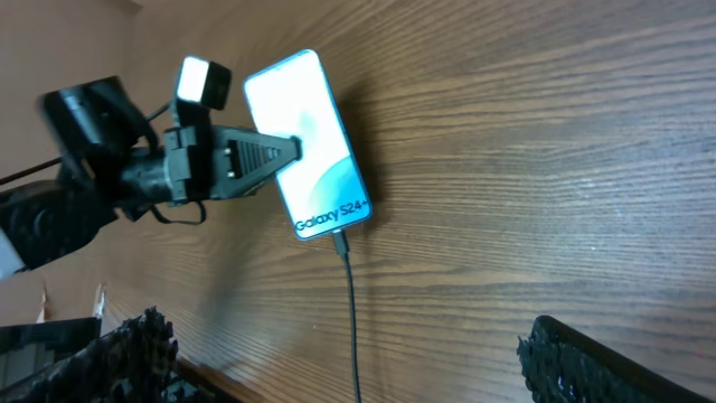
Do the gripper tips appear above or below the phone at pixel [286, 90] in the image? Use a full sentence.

The gripper tips appear below the phone at pixel [286, 90] in the image.

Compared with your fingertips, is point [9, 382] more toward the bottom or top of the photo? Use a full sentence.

Point [9, 382] is closer to the bottom edge than the fingertips.

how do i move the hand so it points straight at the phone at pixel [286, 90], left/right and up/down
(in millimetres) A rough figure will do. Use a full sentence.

Centering the claw on the phone means moving it 62 mm to the left and 26 mm up.

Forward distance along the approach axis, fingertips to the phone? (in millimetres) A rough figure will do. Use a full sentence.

The forward distance from the fingertips along the gripper's axis to the phone is 260 mm.

